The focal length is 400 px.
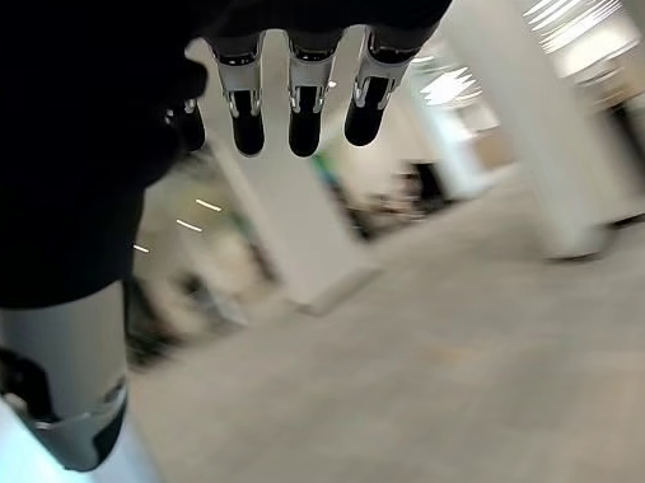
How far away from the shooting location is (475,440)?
45.44 inches

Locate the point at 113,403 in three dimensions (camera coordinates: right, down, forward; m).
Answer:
(-0.056, 0.044, 0.102)

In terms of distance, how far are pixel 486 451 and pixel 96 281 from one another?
1245 millimetres

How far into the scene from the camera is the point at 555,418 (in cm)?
112.4

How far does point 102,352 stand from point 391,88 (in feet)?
0.45

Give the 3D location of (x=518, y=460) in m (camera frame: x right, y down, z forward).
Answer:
(0.465, 0.529, 1.032)

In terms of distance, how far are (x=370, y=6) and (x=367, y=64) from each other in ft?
0.25

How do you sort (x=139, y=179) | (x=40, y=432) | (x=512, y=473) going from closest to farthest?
(x=139, y=179), (x=40, y=432), (x=512, y=473)

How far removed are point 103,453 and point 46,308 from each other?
2.38 inches

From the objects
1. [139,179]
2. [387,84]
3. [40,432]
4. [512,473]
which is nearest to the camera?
[139,179]

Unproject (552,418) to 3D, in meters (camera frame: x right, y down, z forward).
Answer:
(0.590, 0.462, 1.128)

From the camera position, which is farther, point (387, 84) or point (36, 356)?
point (387, 84)

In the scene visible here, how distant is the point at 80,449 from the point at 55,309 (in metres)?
0.05

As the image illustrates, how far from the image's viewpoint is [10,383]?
0.272 ft

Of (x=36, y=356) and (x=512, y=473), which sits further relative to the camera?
(x=512, y=473)

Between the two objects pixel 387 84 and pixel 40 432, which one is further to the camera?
pixel 387 84

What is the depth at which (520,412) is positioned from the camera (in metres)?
1.20

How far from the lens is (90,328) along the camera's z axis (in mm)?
84

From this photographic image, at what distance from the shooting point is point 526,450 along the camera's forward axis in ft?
3.46

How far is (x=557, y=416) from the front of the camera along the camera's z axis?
113.0cm

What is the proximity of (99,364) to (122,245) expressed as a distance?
0.04 m

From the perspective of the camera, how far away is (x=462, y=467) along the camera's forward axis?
1071mm

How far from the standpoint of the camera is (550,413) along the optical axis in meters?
1.15
